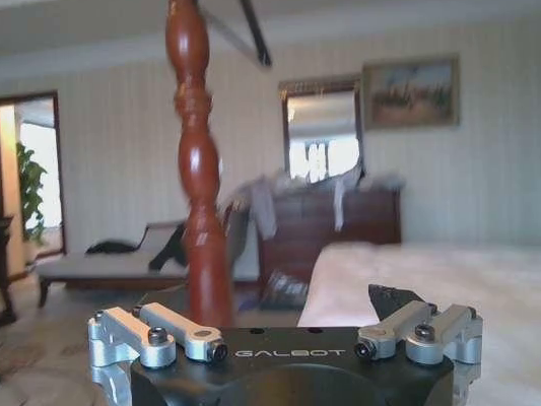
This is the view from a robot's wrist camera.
(1) how far away is pixel (453, 19) from the camera in this shot
Answer in feet.
Solution: 12
(2) how far away is pixel (517, 155) from the camera in this shot
Answer in feet.
Solution: 11
(3) how far away is pixel (121, 23) from the camera in this shot
Answer in feet.
Solution: 12
(4) how far away is pixel (135, 91) from the camera in this shot
Answer in feet.
Solution: 13
(5) how far away is pixel (437, 283) from the camera in this shot
Answer in feet.
Solution: 4
(6) how far away is pixel (48, 52) from the camera in this shot
Answer in feet.
Solution: 14
(7) the depth at pixel (464, 105) in feet?
Solution: 12
